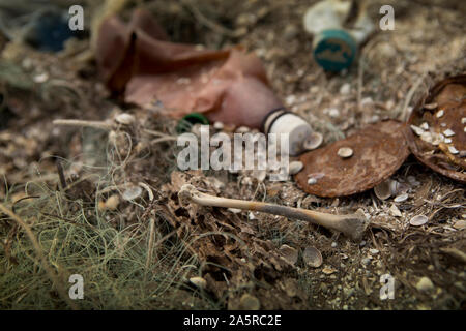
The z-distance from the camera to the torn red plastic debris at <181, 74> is 413mm.
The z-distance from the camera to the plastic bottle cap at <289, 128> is 346mm.
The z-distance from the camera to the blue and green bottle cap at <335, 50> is 379mm.
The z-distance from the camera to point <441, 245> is 278mm.
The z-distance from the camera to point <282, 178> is 344mm.
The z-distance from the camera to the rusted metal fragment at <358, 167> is 324mm.
